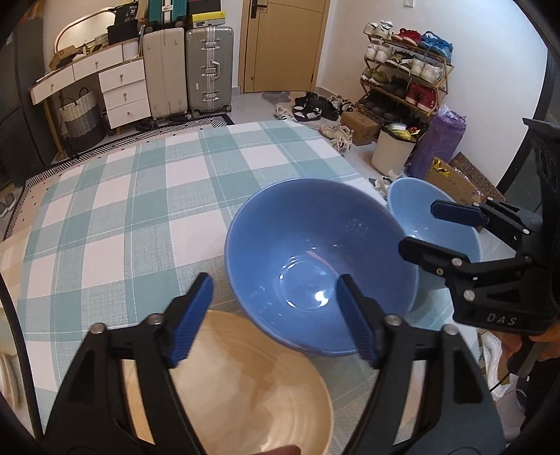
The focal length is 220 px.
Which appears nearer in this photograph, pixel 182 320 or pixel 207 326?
pixel 182 320

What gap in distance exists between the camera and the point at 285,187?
23.9 cm

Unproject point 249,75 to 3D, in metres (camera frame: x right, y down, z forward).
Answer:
(-0.287, -1.737, 2.130)

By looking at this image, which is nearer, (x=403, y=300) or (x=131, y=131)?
(x=403, y=300)

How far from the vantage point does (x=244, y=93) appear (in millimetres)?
2289

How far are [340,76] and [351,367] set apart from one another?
288.1 centimetres

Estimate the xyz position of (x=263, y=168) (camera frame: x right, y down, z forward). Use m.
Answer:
(-0.021, -0.103, 0.418)

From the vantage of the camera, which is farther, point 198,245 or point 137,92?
point 137,92

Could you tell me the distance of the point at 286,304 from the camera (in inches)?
8.98

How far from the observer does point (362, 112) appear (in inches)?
72.17

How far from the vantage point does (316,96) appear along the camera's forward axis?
203.2cm

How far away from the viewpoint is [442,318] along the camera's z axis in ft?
0.792

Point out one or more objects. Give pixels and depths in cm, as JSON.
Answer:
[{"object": "deep blue bowl", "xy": [315, 259], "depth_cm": 27.3}, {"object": "paler blue bowl", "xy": [420, 209], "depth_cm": 33.5}, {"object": "cream plate", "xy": [238, 391], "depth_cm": 16.9}]

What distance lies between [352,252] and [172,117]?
6.289 ft

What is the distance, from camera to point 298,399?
0.165 meters

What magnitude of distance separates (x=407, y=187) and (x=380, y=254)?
6.18 inches

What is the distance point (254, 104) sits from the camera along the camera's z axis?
2.031 meters

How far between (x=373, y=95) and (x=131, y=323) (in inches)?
92.63
